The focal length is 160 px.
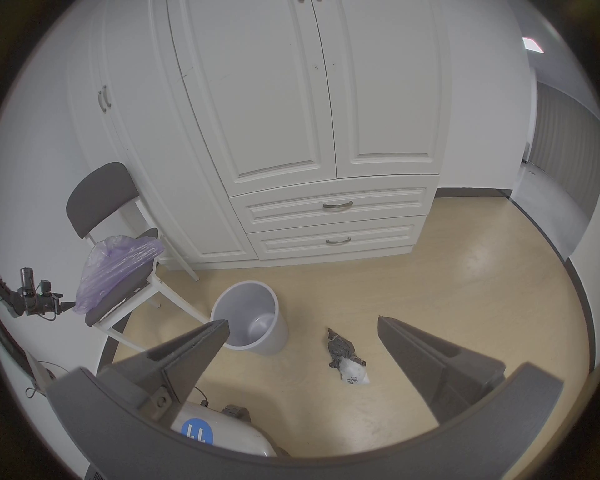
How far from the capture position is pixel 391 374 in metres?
0.417

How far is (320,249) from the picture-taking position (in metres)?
0.750

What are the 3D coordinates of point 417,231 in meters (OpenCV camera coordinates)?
(0.539, -0.044, 0.644)

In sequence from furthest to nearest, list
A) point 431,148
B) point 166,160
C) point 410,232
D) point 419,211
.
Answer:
point 410,232 → point 419,211 → point 166,160 → point 431,148

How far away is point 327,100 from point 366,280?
0.713 meters

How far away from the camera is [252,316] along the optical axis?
632 mm

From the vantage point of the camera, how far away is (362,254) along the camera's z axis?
30.46 inches

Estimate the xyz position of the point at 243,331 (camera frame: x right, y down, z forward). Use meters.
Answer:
(-0.229, 0.370, 0.590)

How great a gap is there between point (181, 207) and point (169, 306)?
625mm

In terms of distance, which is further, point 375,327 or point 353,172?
point 375,327

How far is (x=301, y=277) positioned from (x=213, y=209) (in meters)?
0.509

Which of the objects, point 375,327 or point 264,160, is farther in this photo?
point 375,327

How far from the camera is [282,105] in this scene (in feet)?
1.185

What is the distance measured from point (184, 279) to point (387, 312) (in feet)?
3.839

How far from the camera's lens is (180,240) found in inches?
29.48

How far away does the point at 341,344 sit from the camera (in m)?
0.451

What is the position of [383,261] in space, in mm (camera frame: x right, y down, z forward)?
(428, 107, 769)

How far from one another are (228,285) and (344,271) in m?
0.622

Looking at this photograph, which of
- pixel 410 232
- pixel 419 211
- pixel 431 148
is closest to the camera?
pixel 431 148

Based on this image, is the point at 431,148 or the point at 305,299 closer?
the point at 431,148

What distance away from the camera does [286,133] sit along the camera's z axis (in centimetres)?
41.9

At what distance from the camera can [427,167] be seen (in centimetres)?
44.4

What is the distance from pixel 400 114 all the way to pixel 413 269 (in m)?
0.675
